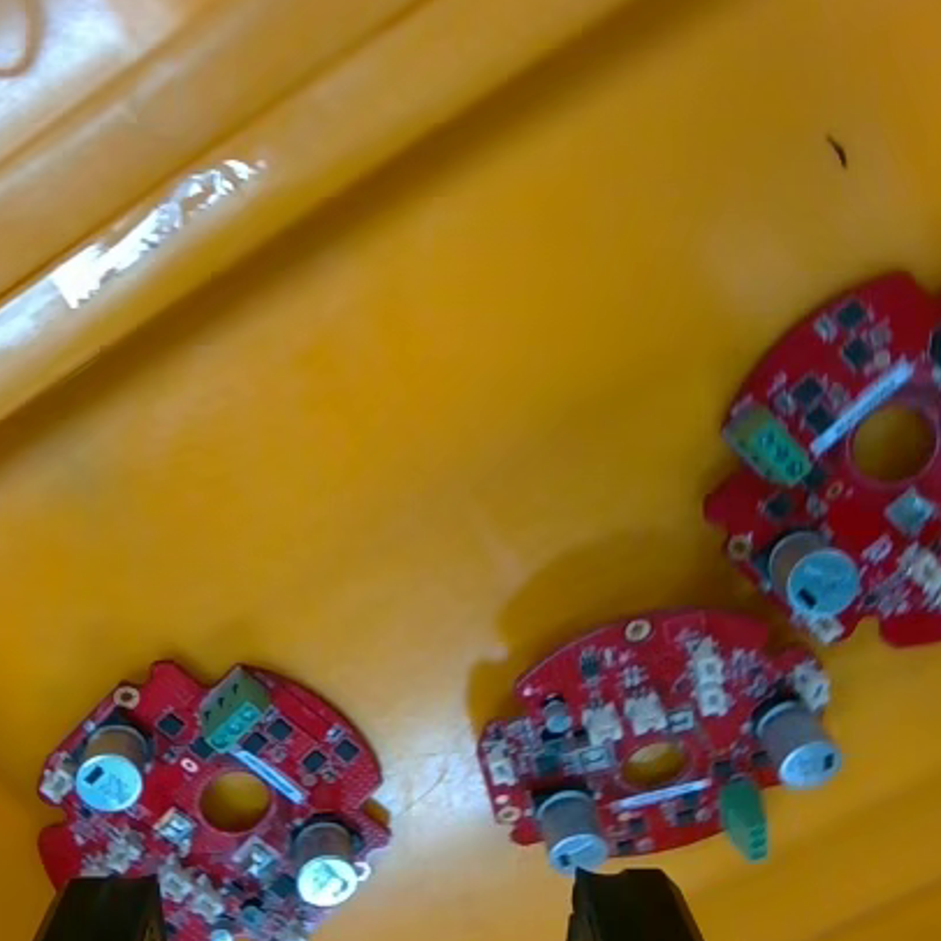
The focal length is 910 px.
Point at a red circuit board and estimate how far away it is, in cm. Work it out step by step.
Location: (796, 429)
Opposite edges: (828, 304), (828, 640)
Span in pixels = 640 - 304 = 336 px
Physical span ~ 8.0 cm
Depth = focal length * physical span / span in pixels = 910 * 8.0 / 336 = 21.7 cm
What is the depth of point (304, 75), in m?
0.13
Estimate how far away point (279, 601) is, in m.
0.23
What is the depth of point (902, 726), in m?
0.25
